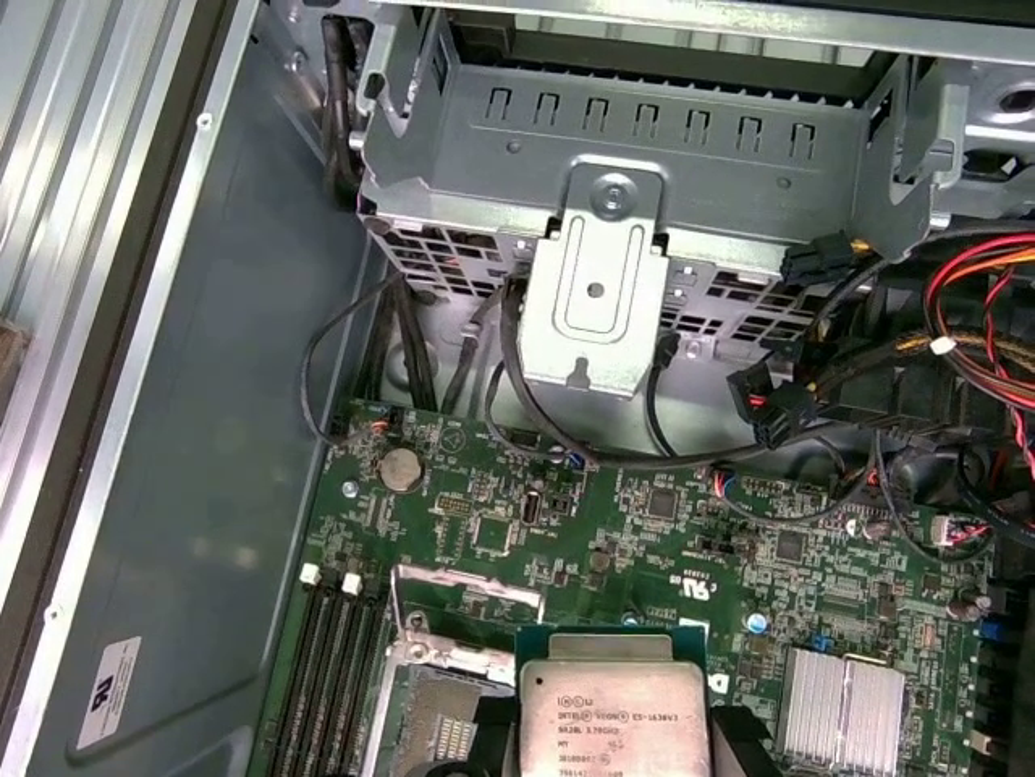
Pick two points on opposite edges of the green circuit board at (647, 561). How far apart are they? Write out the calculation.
Real span: about 27.0 cm
Edges: (326, 464), (975, 660)
Span in pixels = sqrt((975 - 326)^2 + (660 - 464)^2) = 678 px
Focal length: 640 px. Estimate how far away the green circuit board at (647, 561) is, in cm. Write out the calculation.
Distance from the camera = focal length * real span / span in pixels = 640 * 27.0 / 678 = 25.5 cm
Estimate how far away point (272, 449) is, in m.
0.225
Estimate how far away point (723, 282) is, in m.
0.210
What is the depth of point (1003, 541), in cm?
24.8
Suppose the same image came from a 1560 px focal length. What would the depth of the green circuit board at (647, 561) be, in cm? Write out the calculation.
Distance from the camera = focal length * real span / span in pixels = 1560 * 27.0 / 678 = 62.1 cm
